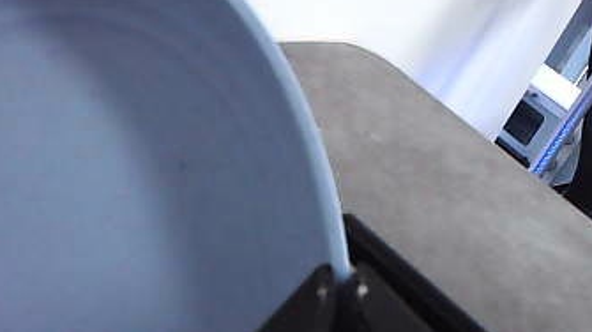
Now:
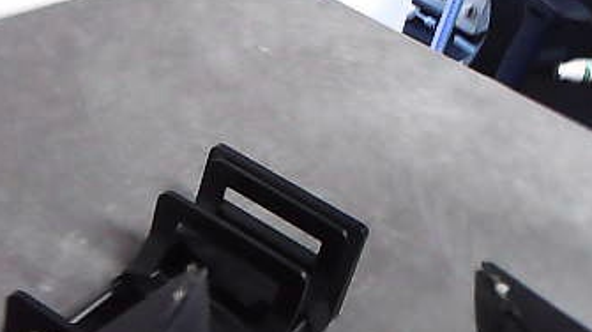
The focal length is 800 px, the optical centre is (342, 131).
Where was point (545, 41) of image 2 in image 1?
out of view
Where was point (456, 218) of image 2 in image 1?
out of view
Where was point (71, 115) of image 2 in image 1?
hidden
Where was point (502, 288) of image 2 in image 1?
on the gripper
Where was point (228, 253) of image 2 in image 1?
out of view
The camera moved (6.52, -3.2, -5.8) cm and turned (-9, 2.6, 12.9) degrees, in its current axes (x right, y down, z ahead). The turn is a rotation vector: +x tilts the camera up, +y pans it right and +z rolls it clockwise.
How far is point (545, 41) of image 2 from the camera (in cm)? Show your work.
Same point in image 1: out of view, so can't triangulate
Depth by eye ≈ 144.1 cm
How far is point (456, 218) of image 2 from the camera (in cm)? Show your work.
Same point in image 1: out of view, so can't triangulate
Depth by eye ≈ 66.9 cm
